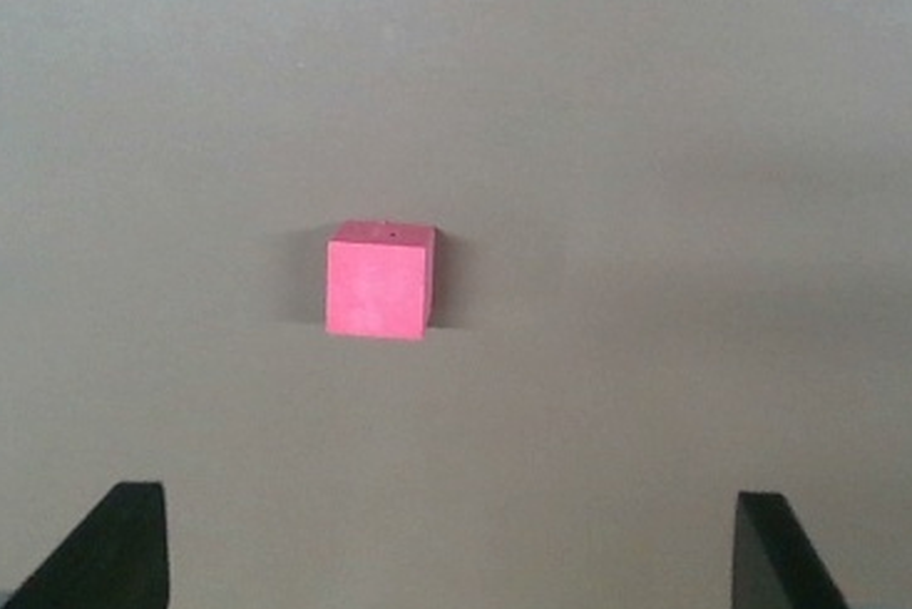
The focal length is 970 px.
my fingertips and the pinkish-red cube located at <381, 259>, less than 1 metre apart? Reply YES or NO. YES.
